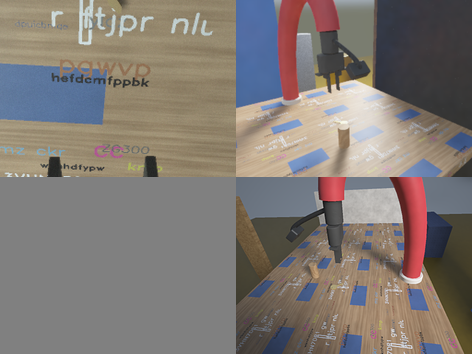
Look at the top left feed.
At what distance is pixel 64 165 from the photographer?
34.0 centimetres

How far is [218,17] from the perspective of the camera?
24.7 cm

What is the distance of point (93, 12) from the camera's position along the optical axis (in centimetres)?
24.4

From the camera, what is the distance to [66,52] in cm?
26.3

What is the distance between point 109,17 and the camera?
246 millimetres
